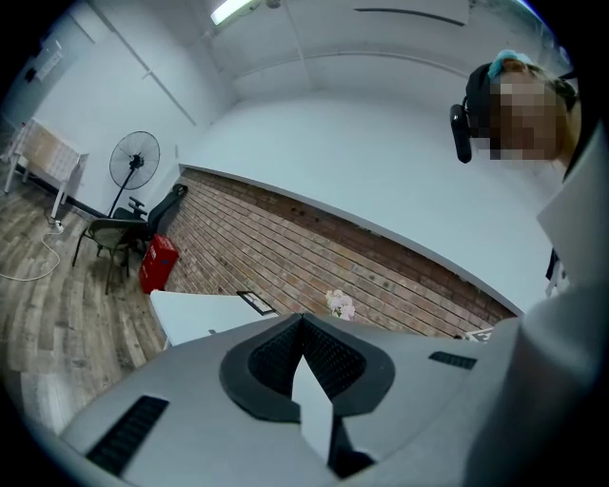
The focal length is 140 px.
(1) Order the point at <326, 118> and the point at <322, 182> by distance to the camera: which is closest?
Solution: The point at <322, 182> is nearer the lens.
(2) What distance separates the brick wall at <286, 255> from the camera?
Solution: 91.6 centimetres from the camera.
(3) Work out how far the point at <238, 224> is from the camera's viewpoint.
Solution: It's 111.4 centimetres away.
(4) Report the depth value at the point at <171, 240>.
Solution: Depth: 136.4 centimetres.
